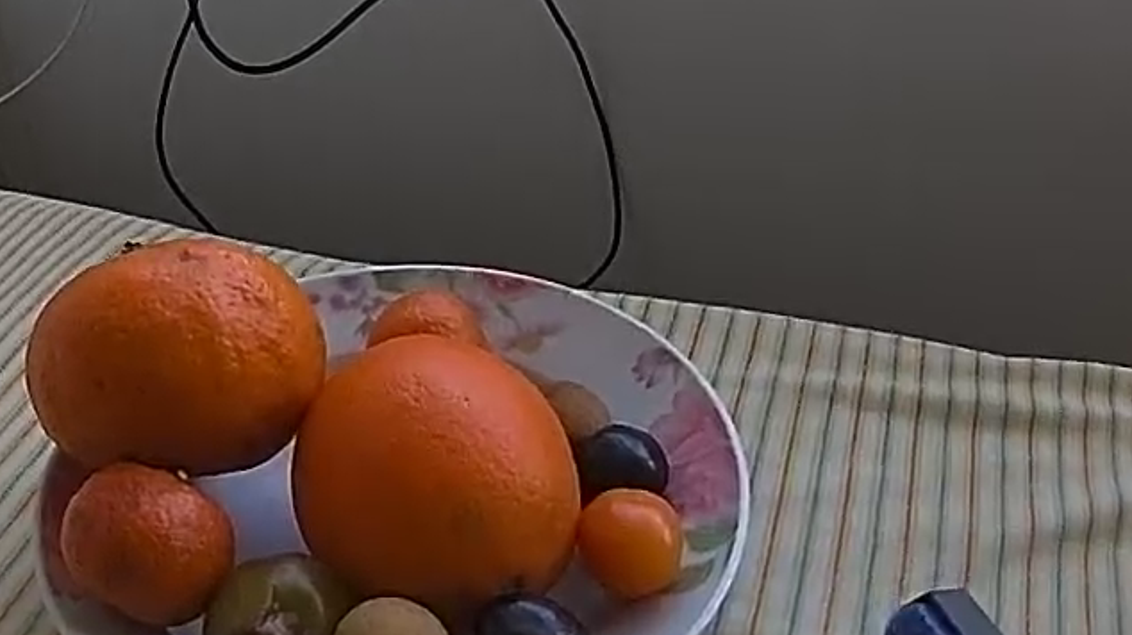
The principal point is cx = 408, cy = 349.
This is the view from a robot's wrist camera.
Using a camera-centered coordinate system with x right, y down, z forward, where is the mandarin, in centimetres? [-5.7, 5.5, 22.3]
